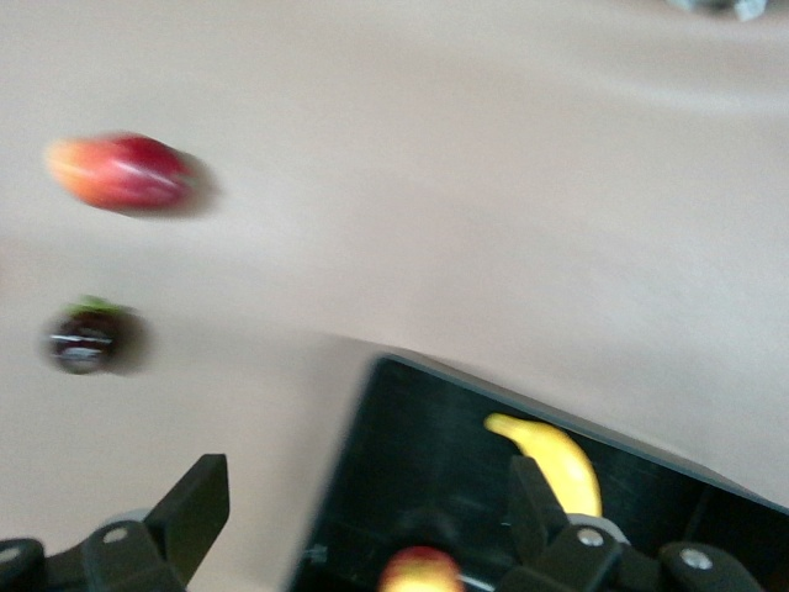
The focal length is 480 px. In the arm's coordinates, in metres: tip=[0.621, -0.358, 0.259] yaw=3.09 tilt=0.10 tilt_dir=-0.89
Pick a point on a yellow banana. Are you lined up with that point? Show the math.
Yellow banana: pixel (568, 471)
Going straight down, the gripper lands at: (408, 367)
Error right in the picture ~ 0.130 m
Error up in the picture ~ -0.081 m
Picture right, in the arm's axes = (cos(yaw), sin(yaw)) = (cos(3.09), sin(3.09)) = (-0.999, 0.052)
Picture up, in the arm's axes = (-sin(yaw), cos(yaw)) = (-0.052, -0.999)
Move = error right * picture right + error up * picture up = 0.130 * (-0.999, 0.052) + (-0.081) * (-0.052, -0.999) = (-0.126, 0.088) m
New position = tip + move = (0.621, -0.358) + (-0.126, 0.088) = (0.495, -0.270) m
Length of the move = sqrt((-0.126)**2 + 0.088**2) = 0.154 m
Lined up (within 0.02 m)? 0.154 >= 0.02, so no
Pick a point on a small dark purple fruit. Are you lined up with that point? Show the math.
Small dark purple fruit: pixel (83, 342)
Going straight down, the gripper lands at: (408, 367)
Error right in the picture ~ -0.275 m
Error up in the picture ~ 0.030 m
Picture right, in the arm's axes = (cos(yaw), sin(yaw)) = (cos(3.09), sin(3.09)) = (-0.999, 0.052)
Picture up, in the arm's axes = (-sin(yaw), cos(yaw)) = (-0.052, -0.999)
Move = error right * picture right + error up * picture up = -0.275 * (-0.999, 0.052) + 0.030 * (-0.052, -0.999) = (0.273, -0.044) m
New position = tip + move = (0.621, -0.358) + (0.273, -0.044) = (0.894, -0.402) m
Length of the move = sqrt(0.273**2 + (-0.044)**2) = 0.277 m
Lined up (within 0.02 m)? 0.277 >= 0.02, so no
